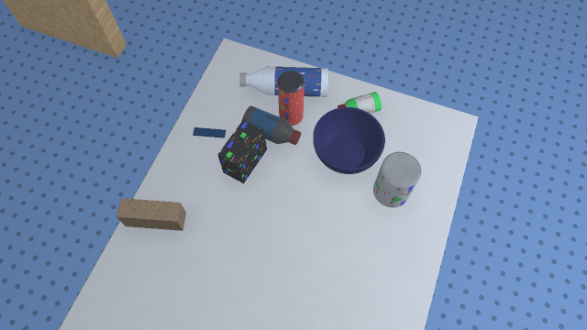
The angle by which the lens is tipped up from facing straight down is 26 deg.
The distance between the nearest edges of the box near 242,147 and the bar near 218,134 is 4 cm.
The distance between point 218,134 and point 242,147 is 13 cm.
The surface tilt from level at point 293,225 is 0 deg.
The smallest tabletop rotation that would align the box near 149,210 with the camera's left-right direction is 4 deg.
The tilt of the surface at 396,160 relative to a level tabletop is 0 deg.
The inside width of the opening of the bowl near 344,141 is 14 cm.
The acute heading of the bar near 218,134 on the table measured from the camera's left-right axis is 5 deg.
